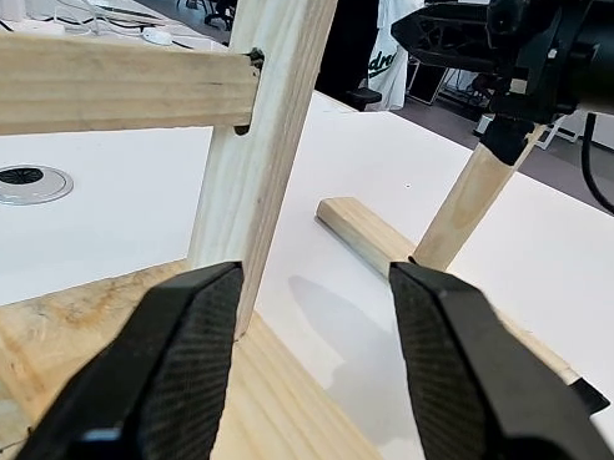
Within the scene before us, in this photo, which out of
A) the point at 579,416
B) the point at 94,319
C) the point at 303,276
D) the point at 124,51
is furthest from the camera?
the point at 303,276

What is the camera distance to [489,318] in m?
0.065

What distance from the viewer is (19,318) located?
0.166 metres

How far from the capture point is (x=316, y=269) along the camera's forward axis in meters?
0.286

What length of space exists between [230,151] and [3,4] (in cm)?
68.9

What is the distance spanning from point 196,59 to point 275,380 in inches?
5.24

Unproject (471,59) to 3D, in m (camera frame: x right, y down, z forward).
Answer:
(0.081, -0.084, 0.190)

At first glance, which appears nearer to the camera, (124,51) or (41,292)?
(124,51)

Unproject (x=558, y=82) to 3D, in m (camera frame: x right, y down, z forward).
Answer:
(0.106, -0.062, 0.162)

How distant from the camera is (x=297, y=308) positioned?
24.5 cm

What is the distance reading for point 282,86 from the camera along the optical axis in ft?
0.467

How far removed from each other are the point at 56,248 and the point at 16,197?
0.218ft

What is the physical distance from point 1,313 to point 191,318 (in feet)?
0.496

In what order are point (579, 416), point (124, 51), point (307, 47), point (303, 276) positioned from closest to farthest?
point (579, 416) → point (124, 51) → point (307, 47) → point (303, 276)

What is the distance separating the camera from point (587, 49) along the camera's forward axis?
0.153 m

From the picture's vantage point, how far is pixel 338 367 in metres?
0.212

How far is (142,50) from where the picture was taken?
117 millimetres

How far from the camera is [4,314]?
0.544 feet

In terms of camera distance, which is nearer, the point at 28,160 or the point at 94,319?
the point at 94,319

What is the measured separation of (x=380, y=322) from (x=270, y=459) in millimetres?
131

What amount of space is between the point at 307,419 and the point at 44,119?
141 mm

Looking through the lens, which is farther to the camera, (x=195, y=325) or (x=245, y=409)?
(x=245, y=409)

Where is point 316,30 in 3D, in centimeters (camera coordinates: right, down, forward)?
(0.3, -7.2, 14.0)
